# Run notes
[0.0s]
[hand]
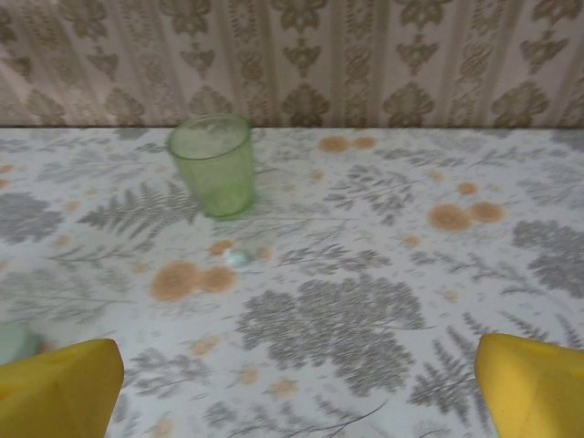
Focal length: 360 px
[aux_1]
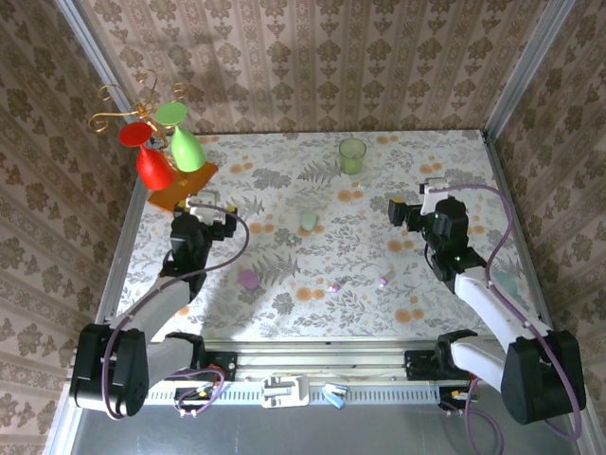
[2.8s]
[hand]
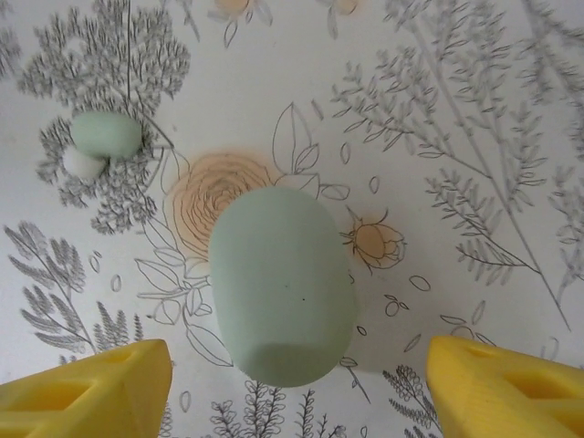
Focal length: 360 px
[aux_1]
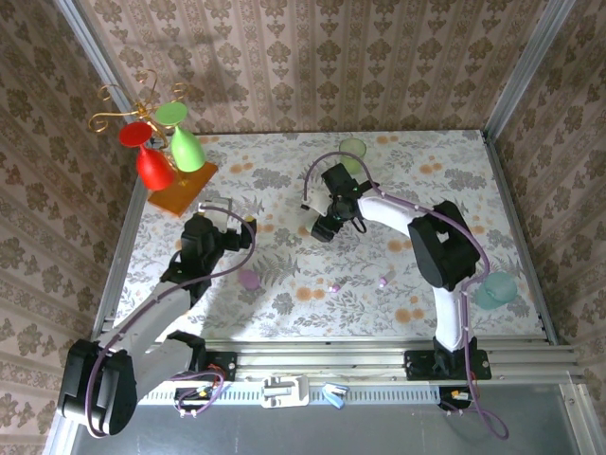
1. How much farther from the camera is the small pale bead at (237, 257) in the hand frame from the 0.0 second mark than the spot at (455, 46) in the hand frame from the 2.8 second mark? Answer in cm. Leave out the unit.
20.7
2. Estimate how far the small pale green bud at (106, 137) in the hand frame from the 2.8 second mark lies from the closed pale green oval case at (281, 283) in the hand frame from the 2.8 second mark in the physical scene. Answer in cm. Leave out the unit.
7.5
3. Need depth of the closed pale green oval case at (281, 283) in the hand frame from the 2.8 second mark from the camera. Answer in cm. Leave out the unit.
10.0
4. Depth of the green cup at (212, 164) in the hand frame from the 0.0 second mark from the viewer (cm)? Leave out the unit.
32.5
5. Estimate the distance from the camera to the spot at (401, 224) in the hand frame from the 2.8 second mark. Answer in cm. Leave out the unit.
13.1
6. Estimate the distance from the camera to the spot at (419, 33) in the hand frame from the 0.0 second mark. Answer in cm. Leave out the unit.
42.0
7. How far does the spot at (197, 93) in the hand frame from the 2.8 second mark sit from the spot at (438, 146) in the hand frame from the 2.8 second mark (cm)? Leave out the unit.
9.1
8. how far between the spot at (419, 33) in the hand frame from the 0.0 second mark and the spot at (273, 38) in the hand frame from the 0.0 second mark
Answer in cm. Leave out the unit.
17.8
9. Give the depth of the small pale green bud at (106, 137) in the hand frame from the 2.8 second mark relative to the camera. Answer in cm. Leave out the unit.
11.5
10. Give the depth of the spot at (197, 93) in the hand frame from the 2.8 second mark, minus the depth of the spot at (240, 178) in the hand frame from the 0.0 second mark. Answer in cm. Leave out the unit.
-22.5
